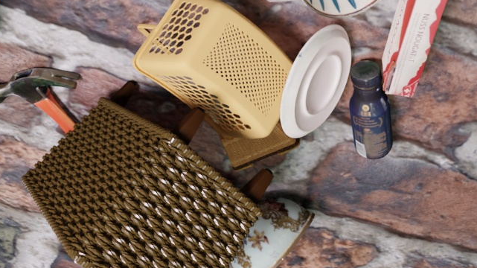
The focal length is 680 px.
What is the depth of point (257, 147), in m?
0.969
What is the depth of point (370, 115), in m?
0.928
